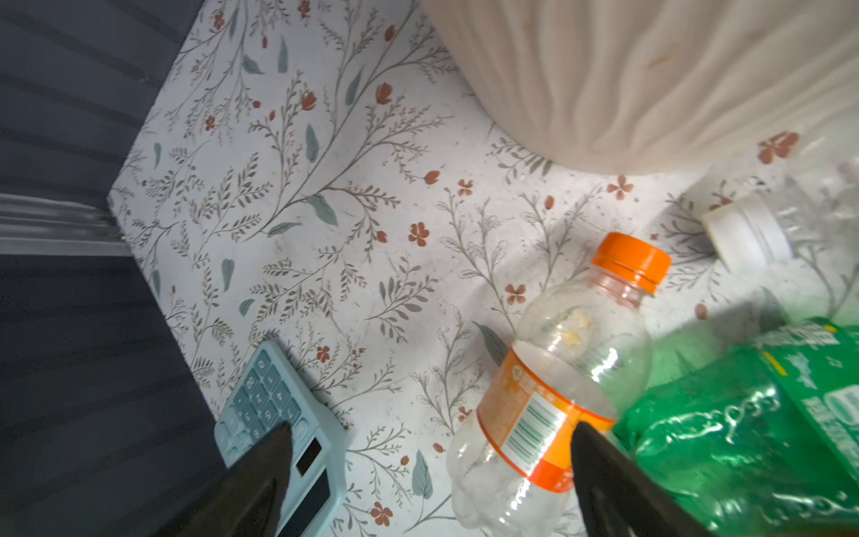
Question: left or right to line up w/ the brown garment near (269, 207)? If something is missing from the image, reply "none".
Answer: none

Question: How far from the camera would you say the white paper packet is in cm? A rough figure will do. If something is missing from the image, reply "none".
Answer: none

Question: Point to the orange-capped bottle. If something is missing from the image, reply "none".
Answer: (557, 372)

